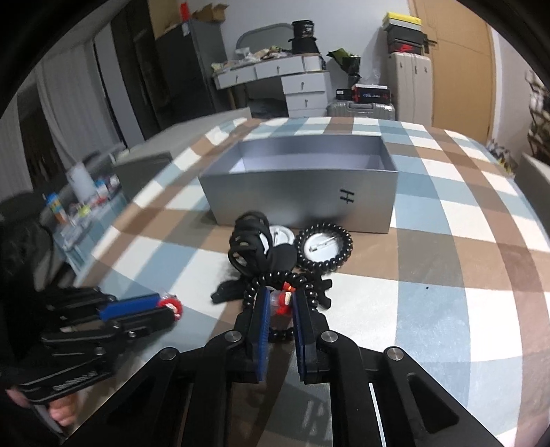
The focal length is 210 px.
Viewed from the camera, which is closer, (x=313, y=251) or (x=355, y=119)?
(x=313, y=251)

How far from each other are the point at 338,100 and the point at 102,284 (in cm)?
159.6

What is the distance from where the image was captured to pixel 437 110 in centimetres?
140.8

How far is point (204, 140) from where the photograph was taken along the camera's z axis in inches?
19.24

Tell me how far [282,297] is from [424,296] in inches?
4.28

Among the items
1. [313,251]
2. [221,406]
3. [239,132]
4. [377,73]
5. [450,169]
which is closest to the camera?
[221,406]

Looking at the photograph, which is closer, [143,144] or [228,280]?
[228,280]

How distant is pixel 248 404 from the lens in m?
0.10

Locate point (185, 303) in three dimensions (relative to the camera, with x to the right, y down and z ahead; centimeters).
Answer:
(-7.8, 6.8, 16.5)

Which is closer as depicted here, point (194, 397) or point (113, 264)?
point (194, 397)

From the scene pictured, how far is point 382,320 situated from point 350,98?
156.8cm

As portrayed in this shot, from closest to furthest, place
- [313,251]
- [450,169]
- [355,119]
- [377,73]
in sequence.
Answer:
[313,251] → [450,169] → [355,119] → [377,73]

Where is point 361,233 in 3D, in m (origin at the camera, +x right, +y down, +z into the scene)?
(0.080, 0.009, 0.188)

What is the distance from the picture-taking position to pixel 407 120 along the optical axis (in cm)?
124.6

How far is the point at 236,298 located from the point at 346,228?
4.54 inches

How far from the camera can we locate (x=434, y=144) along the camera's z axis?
32.9 cm

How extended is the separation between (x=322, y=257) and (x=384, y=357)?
0.377 ft

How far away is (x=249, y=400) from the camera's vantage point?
98mm

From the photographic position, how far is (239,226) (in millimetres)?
155

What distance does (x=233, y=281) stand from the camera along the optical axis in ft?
0.54

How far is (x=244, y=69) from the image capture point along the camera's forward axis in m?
1.45

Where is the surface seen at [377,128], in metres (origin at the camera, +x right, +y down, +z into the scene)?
(0.233, -0.224, 0.423)

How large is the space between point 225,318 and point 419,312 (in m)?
0.14
